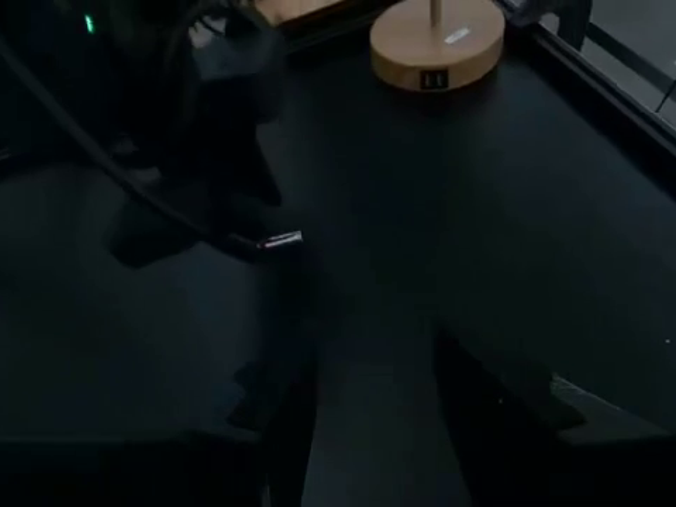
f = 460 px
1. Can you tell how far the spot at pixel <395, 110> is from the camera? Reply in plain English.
It's 47.0 centimeters away.
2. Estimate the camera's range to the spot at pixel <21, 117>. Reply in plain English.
I'd estimate 17.7 centimeters.
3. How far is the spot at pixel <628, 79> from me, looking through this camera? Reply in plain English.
Depth: 162.8 centimeters.
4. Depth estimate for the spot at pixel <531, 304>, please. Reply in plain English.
Around 32.6 centimeters.
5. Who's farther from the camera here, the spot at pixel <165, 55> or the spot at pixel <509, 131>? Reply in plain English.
That's the spot at pixel <509, 131>.
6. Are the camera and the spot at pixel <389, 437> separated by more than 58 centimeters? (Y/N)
N
